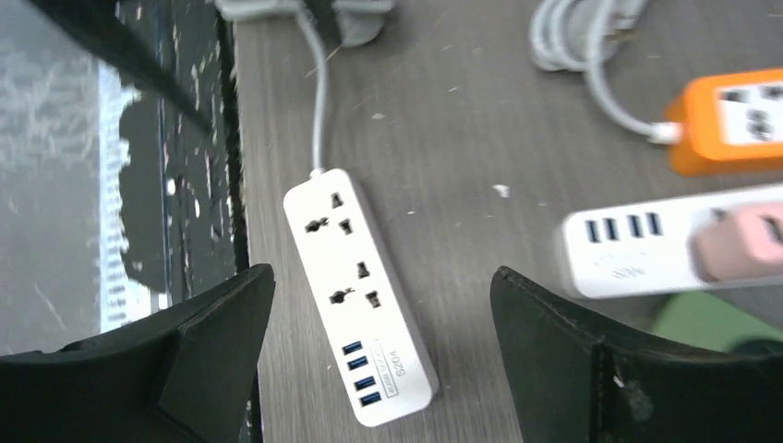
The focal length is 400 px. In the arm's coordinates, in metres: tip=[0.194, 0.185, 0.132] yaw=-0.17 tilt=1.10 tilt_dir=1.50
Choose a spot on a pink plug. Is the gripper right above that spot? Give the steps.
Pink plug: at (738, 244)
Where the gripper would land: (417, 292)
Gap right in the image ≈ 0.147 m
Gap up in the image ≈ 0.014 m
Image right, in the arm's axes = (cos(yaw), sin(yaw)) = (cos(-0.17), sin(-0.17)) = (0.986, -0.169)
Image up, in the arm's axes = (-sin(yaw), cos(yaw)) = (0.169, 0.986)
Move = gap right × image right + gap up × image up = 0.147 × (0.986, -0.169) + 0.014 × (0.169, 0.986) = (0.147, -0.011) m
New position = tip + move = (0.194, 0.185) + (0.147, -0.011) = (0.341, 0.174) m
Length of the move = √(0.147² + (-0.011)²) = 0.147 m
Lined up (within 0.02 m)? 0.147 ≥ 0.02, so no
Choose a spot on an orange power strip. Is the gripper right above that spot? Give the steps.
Orange power strip: at (727, 110)
Where the gripper would land: (417, 292)
Gap right in the image ≈ 0.176 m
Gap up in the image ≈ 0.093 m
Image right, in the arm's axes = (cos(yaw), sin(yaw)) = (cos(-0.17), sin(-0.17)) = (0.986, -0.169)
Image up, in the arm's axes = (-sin(yaw), cos(yaw)) = (0.169, 0.986)
Move = gap right × image right + gap up × image up = 0.176 × (0.986, -0.169) + 0.093 × (0.169, 0.986) = (0.189, 0.062) m
New position = tip + move = (0.194, 0.185) + (0.189, 0.062) = (0.383, 0.247) m
Length of the move = √(0.189² + 0.062²) = 0.199 m
Lined up (within 0.02 m)? 0.199 ≥ 0.02, so no
